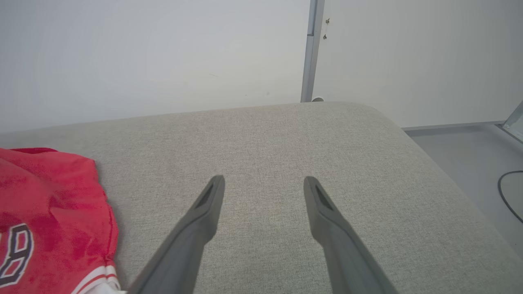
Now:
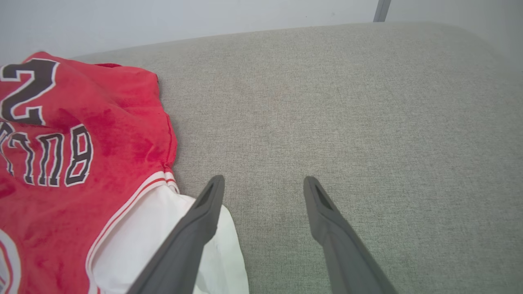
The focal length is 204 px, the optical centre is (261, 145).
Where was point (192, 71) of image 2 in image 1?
[130, 154]
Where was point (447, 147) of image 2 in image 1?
[342, 218]
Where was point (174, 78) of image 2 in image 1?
[111, 162]
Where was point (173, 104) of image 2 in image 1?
[105, 191]
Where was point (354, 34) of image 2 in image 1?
[277, 117]
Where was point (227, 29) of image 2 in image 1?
[177, 105]
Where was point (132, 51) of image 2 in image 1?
[75, 131]
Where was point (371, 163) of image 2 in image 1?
[281, 240]
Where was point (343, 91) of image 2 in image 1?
[262, 171]
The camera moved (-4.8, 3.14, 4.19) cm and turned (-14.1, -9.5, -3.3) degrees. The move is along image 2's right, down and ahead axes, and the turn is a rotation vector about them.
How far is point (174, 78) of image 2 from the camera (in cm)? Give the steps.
Same point in image 1: (111, 162)
Lens distortion: small
With the camera's turn undone = (111, 162) rotated by (14.1, 9.5, 3.3) degrees = (157, 105)
Disparity in y = 105 − 78 = 27 px
Pixels from centre = 105 − 145 = -40 px
Depth = (focal length × move down − pixels from centre × move ahead) ÷ disparity = (204 × 3.14 − (-40) × 4.19) ÷ 27 = (640.56 − (-167.6)) ÷ 27 = 808.16 ÷ 27 = 29.9 cm
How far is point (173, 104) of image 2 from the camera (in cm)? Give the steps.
Same point in image 1: (105, 191)
Lens distortion: small
With the camera's turn undone = (105, 191) rotated by (14.1, 9.5, 3.3) degrees = (154, 131)
Disparity in y = 131 − 104 = 27 px
Pixels from centre = 131 − 145 = -14 px
Depth = (focal length × move down − pixels from centre × move ahead) ÷ disparity = (204 × 3.14 − (-14) × 4.19) ÷ 27 = (640.56 − (-58.66)) ÷ 27 = 699.22 ÷ 27 = 25.9 cm
